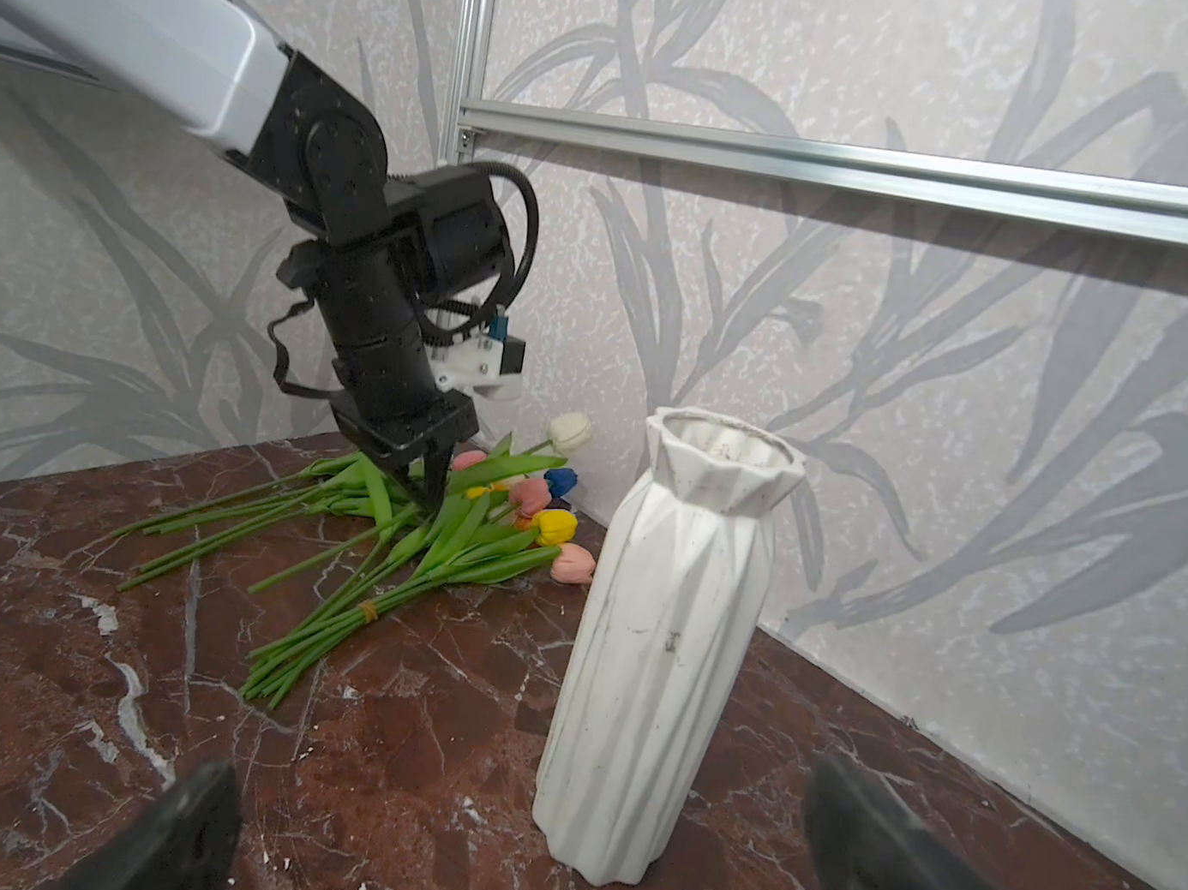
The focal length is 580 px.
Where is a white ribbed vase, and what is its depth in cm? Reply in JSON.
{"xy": [682, 576], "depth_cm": 24.9}
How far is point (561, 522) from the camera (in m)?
0.563
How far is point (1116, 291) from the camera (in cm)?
40.2
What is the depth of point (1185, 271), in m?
0.378
